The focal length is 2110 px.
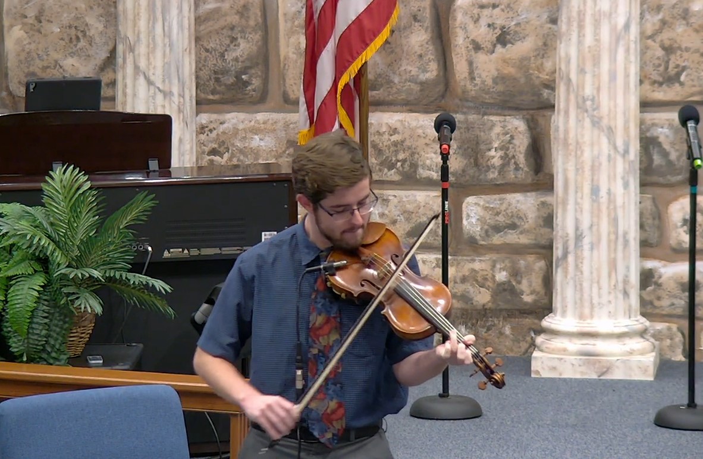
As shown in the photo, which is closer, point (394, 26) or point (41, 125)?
point (41, 125)

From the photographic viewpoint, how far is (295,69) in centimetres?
1130

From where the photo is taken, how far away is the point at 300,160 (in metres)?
4.34

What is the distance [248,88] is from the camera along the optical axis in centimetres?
1141

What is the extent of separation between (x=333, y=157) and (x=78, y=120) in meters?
3.08

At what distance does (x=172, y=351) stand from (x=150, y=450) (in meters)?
2.66

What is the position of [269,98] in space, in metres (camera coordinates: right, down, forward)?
(-0.45, -0.71, 11.41)

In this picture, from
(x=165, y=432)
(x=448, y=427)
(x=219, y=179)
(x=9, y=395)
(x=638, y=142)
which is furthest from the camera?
(x=638, y=142)

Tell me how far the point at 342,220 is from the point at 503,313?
650 cm

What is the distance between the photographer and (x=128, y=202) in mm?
6539

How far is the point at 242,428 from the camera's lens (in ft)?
18.9

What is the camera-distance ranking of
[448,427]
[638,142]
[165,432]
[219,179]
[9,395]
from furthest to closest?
[638,142] → [448,427] → [219,179] → [9,395] → [165,432]

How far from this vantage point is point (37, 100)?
816 cm

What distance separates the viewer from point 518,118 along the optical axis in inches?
421

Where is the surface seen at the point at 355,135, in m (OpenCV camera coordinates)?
(0.02, -0.45, 10.05)

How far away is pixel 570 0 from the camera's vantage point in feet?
31.4

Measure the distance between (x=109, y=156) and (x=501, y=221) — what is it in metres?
3.70

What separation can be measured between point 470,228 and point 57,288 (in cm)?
487

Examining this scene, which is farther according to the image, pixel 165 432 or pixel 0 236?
pixel 0 236

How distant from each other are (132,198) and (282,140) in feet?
15.4

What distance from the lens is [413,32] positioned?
430 inches

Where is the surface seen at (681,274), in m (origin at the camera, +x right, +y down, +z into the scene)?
(1.60, 0.22, 10.20)
